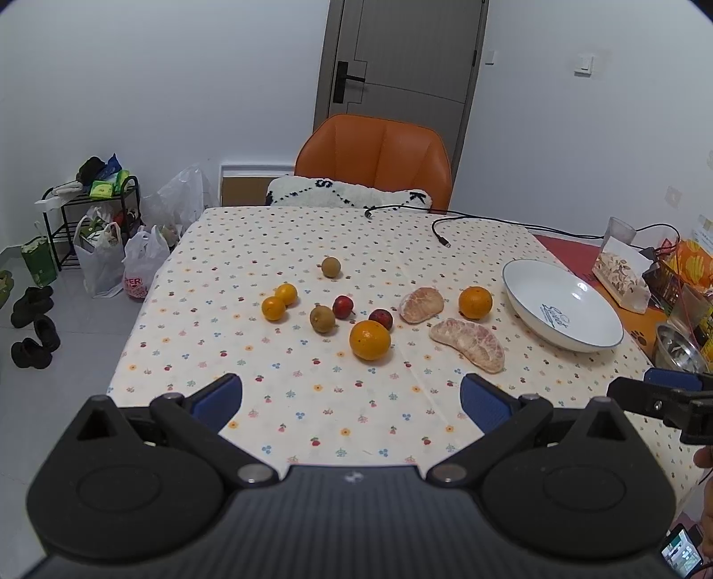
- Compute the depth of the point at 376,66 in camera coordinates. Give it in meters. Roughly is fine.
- 1.4 meters
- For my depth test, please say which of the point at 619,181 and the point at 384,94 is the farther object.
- the point at 384,94
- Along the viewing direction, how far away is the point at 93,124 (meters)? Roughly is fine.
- 1.2 meters
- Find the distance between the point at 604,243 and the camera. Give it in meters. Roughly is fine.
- 0.6 meters
